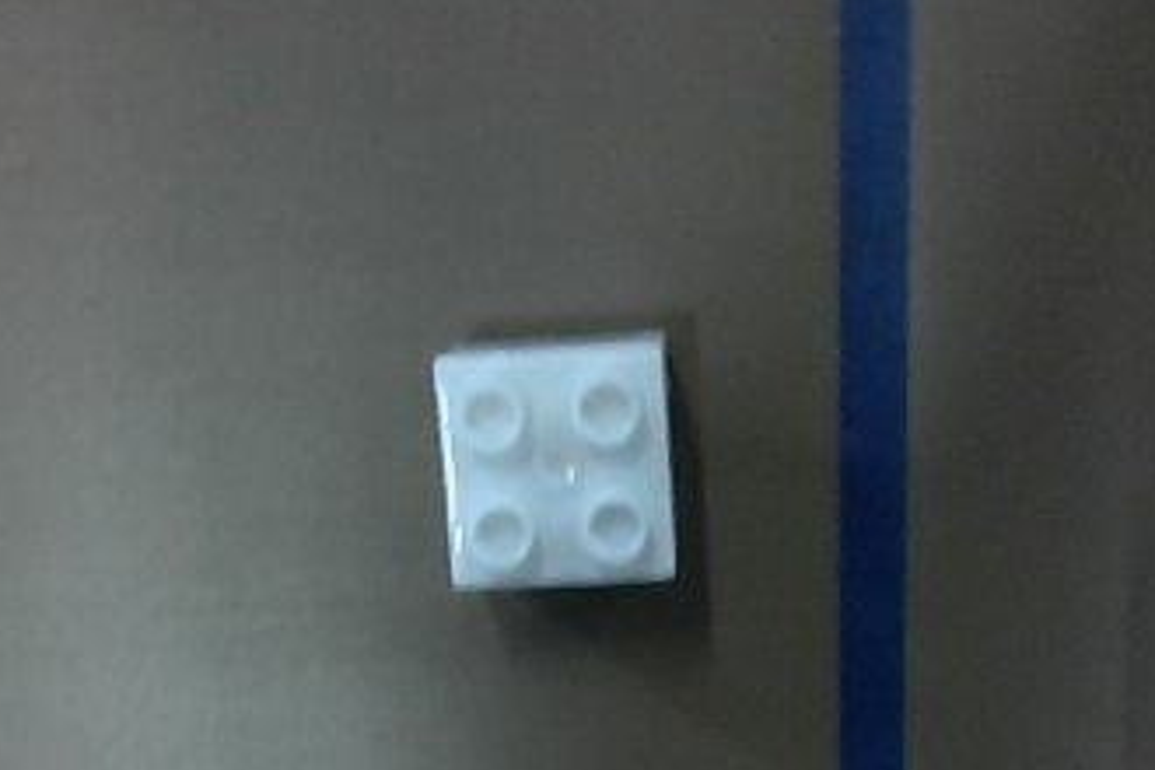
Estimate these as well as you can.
In reality, the block at (551, 428) is 0.033 m wide.
The depth at the block at (551, 428) is 0.234 m.
